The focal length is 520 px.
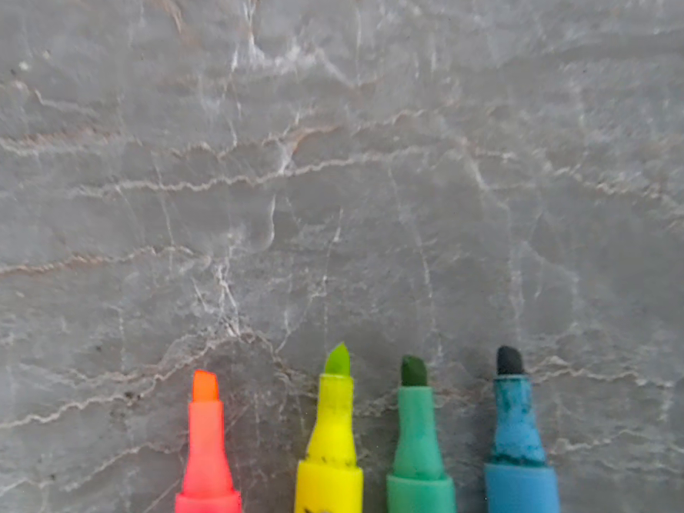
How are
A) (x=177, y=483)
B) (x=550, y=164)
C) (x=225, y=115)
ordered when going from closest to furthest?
(x=177, y=483)
(x=225, y=115)
(x=550, y=164)

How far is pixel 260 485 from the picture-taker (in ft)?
0.406

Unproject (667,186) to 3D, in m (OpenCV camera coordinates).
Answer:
(0.087, -0.018, 0.173)

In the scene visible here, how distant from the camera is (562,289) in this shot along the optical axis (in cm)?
15.7

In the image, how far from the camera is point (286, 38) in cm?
15.3

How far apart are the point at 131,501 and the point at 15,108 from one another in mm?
101

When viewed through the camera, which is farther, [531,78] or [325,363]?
[531,78]

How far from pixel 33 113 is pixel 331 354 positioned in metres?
0.099

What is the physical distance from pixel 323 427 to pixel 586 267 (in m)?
0.085

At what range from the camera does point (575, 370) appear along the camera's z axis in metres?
0.153

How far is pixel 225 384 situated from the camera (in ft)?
0.415

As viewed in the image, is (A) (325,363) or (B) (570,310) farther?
(B) (570,310)

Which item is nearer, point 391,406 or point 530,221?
point 391,406

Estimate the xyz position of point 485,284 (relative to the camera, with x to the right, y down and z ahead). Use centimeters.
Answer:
(3.6, 0.7, 15.2)

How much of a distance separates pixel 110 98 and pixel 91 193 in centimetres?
2.6

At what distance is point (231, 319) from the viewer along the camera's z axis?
0.131 m

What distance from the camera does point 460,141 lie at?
0.523 ft

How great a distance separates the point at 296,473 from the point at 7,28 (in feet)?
0.449

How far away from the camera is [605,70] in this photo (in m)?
0.177

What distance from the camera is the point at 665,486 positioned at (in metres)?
0.152

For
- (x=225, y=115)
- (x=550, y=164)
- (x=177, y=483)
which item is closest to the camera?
(x=177, y=483)

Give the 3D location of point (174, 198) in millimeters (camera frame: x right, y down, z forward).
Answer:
(-45, -15, 133)

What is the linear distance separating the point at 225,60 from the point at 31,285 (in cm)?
7.9
